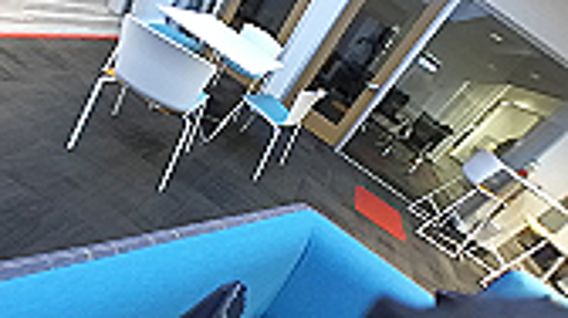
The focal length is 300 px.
Between the blue backrest near (211, 272) and point (106, 120), the one that comes first in depth is the blue backrest near (211, 272).
Of the white chairs near (160, 72) and the table near (224, 38), the one with the larger depth is the table.
Weighing point (163, 140) against point (444, 255) for camera distance, the nearer is point (163, 140).
The 3D distance between the table near (224, 38) and point (295, 147) comes to 1.25 meters.
The segment joining point (481, 32) and point (163, 140) has a length of 3.10 meters.
Along the camera's viewing axis, point (333, 265) is 0.79 meters out.
The distance from the camera to point (353, 15) is 3.00 meters.
Point (481, 32) is at a depth of 2.93 meters.
